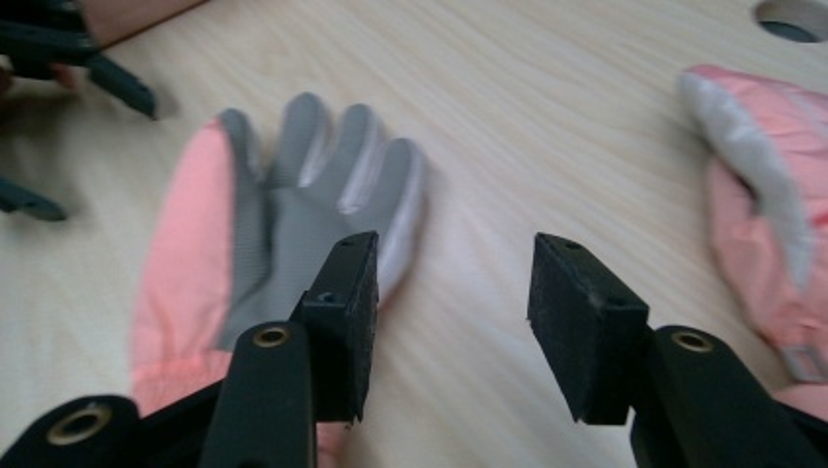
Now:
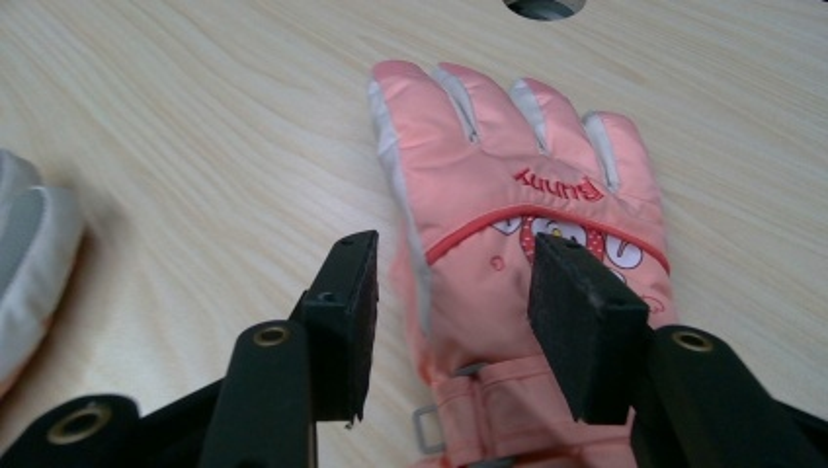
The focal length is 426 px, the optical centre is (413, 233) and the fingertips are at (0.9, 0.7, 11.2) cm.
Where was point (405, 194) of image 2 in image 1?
[783, 170]
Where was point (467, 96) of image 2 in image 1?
[800, 99]
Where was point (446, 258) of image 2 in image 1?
out of view
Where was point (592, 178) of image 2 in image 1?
out of view
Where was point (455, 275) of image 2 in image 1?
out of view
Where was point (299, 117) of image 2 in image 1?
[578, 107]
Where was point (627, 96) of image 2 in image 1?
out of view
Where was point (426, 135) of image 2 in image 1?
[793, 126]
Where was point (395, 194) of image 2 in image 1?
[766, 170]
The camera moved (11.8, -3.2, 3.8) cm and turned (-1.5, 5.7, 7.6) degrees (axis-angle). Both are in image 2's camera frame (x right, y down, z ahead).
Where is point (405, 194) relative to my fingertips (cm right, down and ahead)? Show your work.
Match in image 1: (783, 170)
Lens distortion: small
With the camera's turn undone = (783, 170) rotated by (1.5, -5.7, -7.6) degrees = (705, 121)
Shift in x = 705 - 405 = 300 px
Pixels from centre = 705 - 413 = 292 px
Depth = (focal length * move right - pixels from centre * move ahead) / shift = (426 * 11.8 - 292 * 3.8) / 300 = (5026.8 - 1109.6) / 300 = 3917.2 / 300 = 13.1 cm
Right of the camera = (x - centre x) * depth / focal length = (405 - 413) * 13.1 / 426 = -0.2 cm
Down from the camera = (y - centre y) * depth / focal length = (194 - 233) * 13.1 / 426 = -1.2 cm
From the fingertips = (right, down, depth) - fingertips = (-0.2, -1.2, 13.1) - (0.9, 0.7, 11.2) = (-1.1, -1.9, 1.9) cm
Between the fingers? no
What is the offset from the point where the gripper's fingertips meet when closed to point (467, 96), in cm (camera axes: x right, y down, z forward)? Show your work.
Match in image 1: (800, 99)
Lens distortion: small
With the camera's turn undone = (800, 99) rotated by (1.5, -5.7, -7.6) degrees = (712, 53)
Shift in x = 712 - 467 = 245 px
Pixels from centre = 712 - 413 = 299 px
Depth = (focal length * move right - pixels from centre * move ahead) / shift = (426 * 11.8 - 299 * 3.8) / 245 = (5026.8 - 1136.2) / 245 = 3890.6 / 245 = 15.9 cm
Right of the camera = (x - centre x) * depth / focal length = (467 - 413) * 15.9 / 426 = 2.0 cm
Down from the camera = (y - centre y) * depth / focal length = (96 - 233) * 15.9 / 426 = -5.1 cm
From the fingertips = (right, down, depth) - fingertips = (2.0, -5.1, 15.9) - (0.9, 0.7, 11.2) = (1.1, -5.8, 4.7) cm
Between the fingers? no
